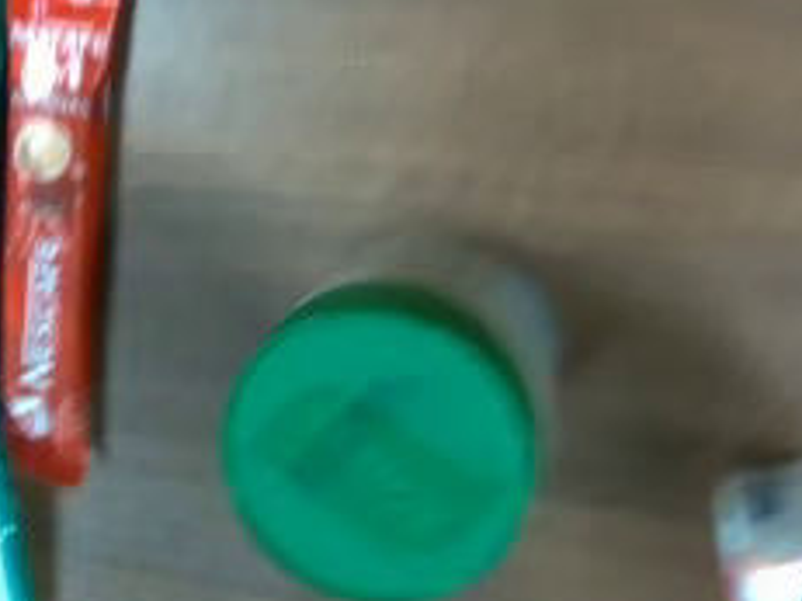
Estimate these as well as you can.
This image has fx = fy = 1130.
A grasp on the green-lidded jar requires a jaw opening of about 6.2 centimetres.
